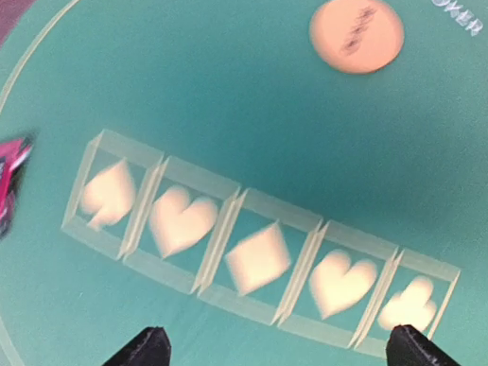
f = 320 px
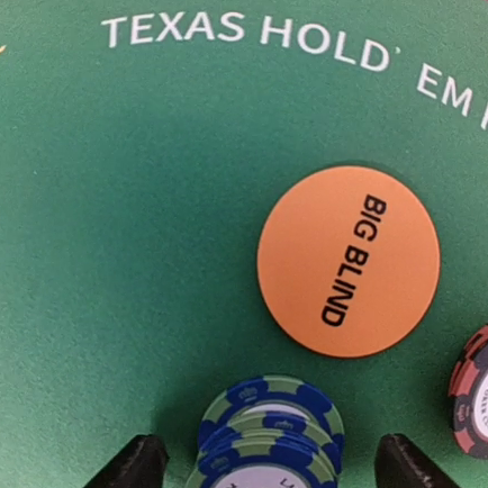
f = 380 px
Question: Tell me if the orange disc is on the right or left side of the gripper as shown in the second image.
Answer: Right

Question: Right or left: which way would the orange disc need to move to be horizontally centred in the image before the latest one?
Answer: Left

